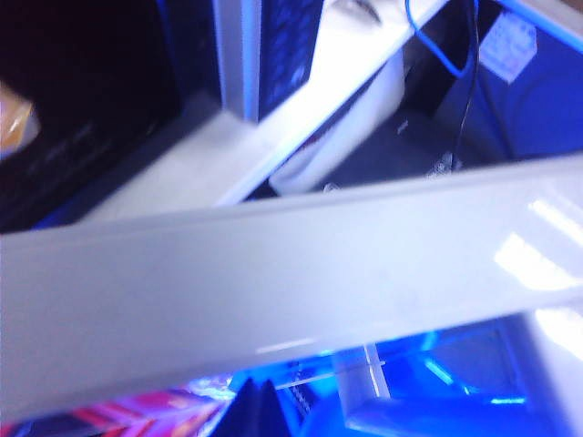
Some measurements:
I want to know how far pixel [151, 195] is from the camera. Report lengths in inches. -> 14.4in, roughly.
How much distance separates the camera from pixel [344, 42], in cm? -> It's roughly 47.4cm from the lens.
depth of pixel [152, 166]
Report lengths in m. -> Estimated at 0.365m.
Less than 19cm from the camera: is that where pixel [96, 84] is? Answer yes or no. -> no
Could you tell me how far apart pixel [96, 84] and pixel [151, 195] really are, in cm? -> 10.1cm
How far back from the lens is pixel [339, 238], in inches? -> Around 3.1in.
